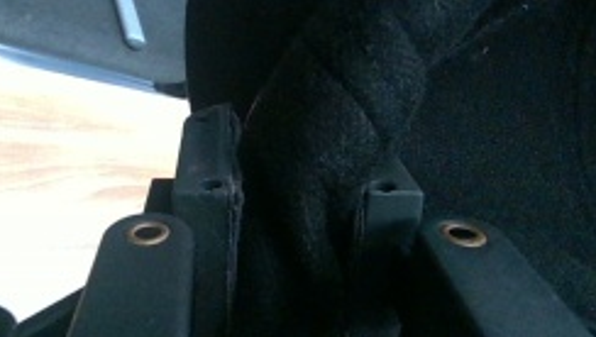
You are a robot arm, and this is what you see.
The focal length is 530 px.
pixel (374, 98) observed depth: 0.08 meters
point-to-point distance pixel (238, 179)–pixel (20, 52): 1.42 meters
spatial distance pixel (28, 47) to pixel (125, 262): 1.46 meters
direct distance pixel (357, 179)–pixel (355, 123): 0.01 meters
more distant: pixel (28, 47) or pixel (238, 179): pixel (28, 47)
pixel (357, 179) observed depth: 0.09 meters
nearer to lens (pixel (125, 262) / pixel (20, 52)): pixel (125, 262)
